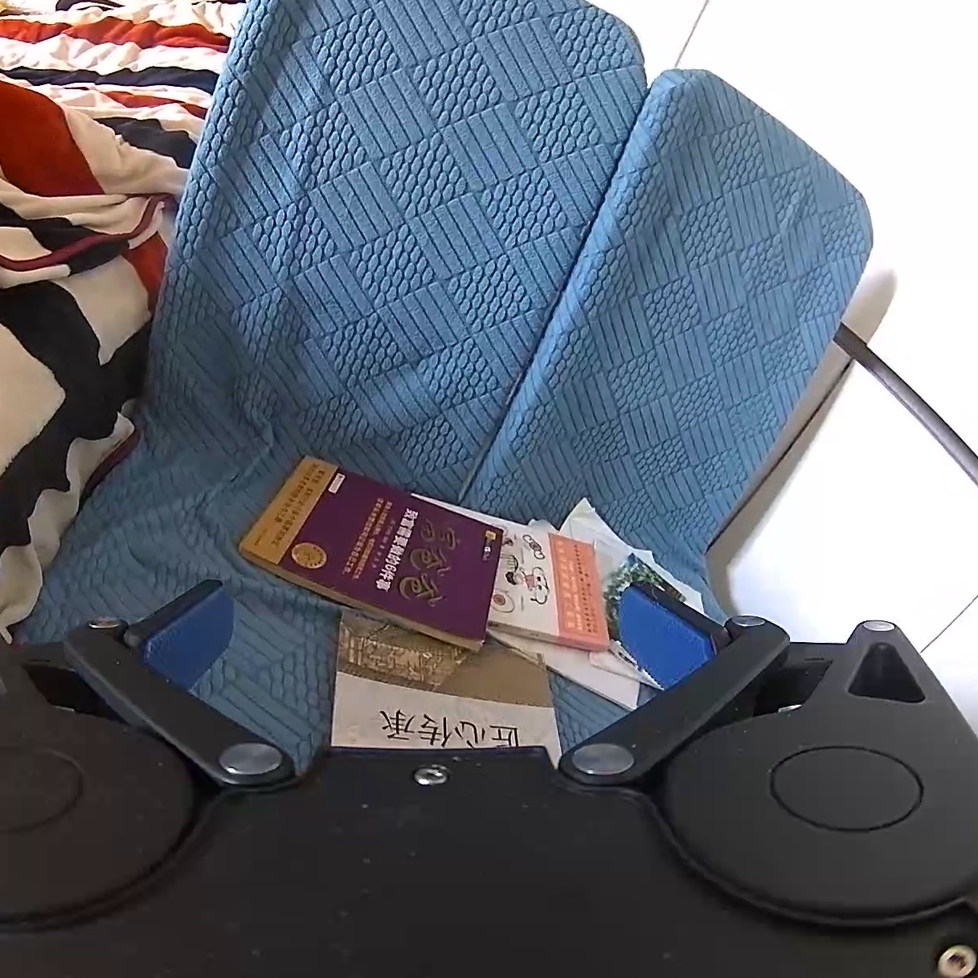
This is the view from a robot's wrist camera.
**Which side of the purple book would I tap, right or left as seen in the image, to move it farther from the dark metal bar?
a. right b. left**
a.

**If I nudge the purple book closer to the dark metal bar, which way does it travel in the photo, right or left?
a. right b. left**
a.

